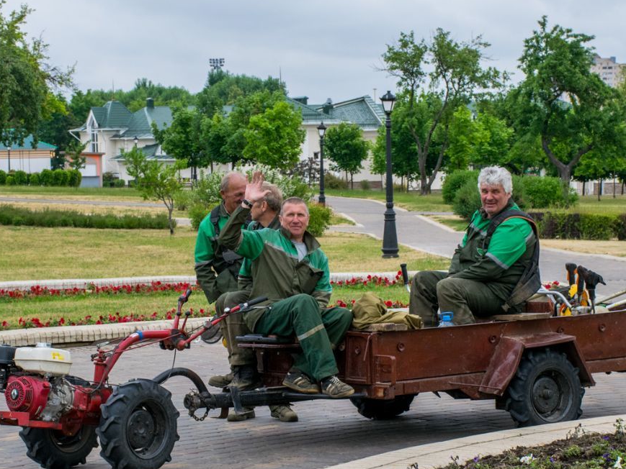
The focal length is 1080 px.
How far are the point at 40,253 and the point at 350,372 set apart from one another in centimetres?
2036

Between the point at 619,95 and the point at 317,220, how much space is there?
4015cm

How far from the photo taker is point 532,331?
25.3 ft

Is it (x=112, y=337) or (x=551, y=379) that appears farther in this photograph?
(x=112, y=337)

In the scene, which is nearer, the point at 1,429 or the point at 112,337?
the point at 1,429

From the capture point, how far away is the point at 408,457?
6.23 metres

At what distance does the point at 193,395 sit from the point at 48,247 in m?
21.8

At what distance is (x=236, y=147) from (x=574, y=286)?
68.2 meters

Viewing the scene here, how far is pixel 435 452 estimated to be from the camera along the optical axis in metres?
6.32

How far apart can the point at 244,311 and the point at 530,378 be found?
2.02 metres

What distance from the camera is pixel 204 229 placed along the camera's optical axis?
8791 mm

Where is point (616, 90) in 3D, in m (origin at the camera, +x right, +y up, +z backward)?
(18.60, 8.86, -66.92)

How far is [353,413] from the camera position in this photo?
8905 mm

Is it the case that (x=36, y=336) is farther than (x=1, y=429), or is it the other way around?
(x=36, y=336)

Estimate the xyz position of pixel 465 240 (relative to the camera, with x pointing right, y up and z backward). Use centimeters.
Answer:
(114, -5, -810)

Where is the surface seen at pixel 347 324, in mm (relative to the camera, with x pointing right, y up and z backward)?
(233, -609, -7285)

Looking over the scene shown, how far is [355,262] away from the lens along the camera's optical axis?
80.1ft

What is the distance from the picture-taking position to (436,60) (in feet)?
215

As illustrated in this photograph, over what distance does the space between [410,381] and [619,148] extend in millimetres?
62910

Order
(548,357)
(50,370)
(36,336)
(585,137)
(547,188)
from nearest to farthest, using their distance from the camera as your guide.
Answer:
1. (50,370)
2. (548,357)
3. (36,336)
4. (547,188)
5. (585,137)

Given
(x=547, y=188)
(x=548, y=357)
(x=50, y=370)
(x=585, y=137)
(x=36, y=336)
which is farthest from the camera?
(x=585, y=137)

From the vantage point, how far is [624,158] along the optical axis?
78125 millimetres

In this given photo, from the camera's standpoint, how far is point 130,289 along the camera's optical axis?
17.8 meters
